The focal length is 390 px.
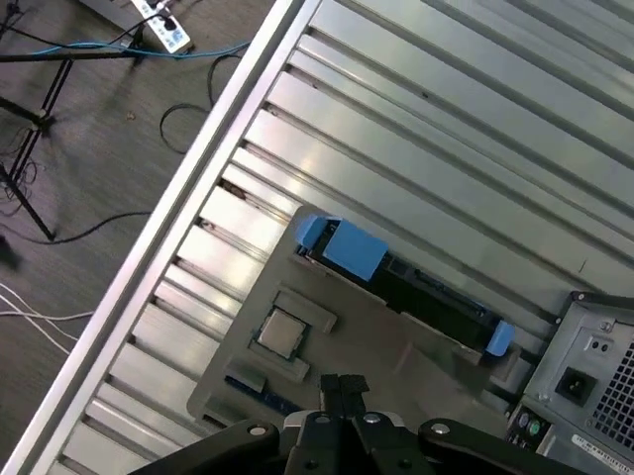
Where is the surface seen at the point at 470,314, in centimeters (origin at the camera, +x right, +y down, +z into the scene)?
(7.7, 3.6, 19.4)

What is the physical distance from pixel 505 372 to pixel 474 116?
0.730ft

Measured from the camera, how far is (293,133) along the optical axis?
35.3 centimetres

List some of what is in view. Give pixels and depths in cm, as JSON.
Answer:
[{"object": "processor chip", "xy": [281, 332], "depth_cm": 32.8}, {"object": "floor", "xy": [89, 129], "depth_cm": 119.9}, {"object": "dark strip", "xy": [431, 294], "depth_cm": 19.4}]

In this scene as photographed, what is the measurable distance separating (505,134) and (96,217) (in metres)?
1.191

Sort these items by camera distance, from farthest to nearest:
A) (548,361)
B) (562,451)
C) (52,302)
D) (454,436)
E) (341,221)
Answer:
(52,302) > (548,361) > (562,451) > (341,221) > (454,436)

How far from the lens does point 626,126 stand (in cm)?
35.7

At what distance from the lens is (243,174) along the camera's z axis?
351 mm

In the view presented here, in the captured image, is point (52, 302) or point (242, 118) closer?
point (242, 118)

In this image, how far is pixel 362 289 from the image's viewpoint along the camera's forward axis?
0.649ft

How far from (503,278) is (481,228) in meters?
0.049

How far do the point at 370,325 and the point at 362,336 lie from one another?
13 millimetres

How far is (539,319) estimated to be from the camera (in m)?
0.352

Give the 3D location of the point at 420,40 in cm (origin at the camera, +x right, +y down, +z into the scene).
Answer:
(9.8, -18.6, 35.9)

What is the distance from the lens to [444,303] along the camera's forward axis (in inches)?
7.63

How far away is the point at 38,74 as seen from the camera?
3.843 feet

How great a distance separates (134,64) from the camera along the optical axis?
1207mm

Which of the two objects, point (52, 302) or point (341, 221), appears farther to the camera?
point (52, 302)
